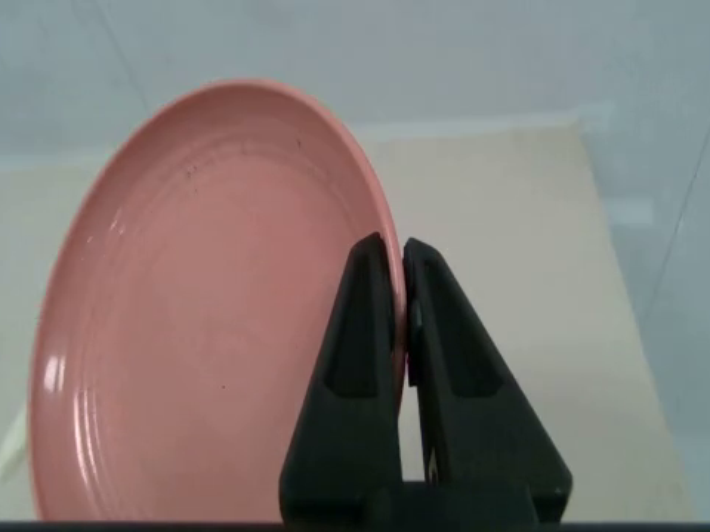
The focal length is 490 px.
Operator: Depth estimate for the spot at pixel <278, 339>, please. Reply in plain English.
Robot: In camera coordinates, the spot at pixel <278, 339> has a depth of 143 millimeters.
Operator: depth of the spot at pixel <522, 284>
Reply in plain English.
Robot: The spot at pixel <522, 284> sits 411 millimeters from the camera.
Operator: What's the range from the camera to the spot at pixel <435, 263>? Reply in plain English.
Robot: Seen from the camera, the spot at pixel <435, 263> lies at a depth of 105 millimeters.
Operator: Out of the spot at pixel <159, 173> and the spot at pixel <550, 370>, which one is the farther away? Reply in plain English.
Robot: Measured from the camera, the farther of the spot at pixel <159, 173> and the spot at pixel <550, 370> is the spot at pixel <550, 370>.
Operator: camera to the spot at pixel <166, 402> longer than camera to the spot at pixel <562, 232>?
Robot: no
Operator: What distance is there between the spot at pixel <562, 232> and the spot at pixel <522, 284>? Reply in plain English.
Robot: The actual distance between the spot at pixel <562, 232> and the spot at pixel <522, 284> is close to 78 millimeters.
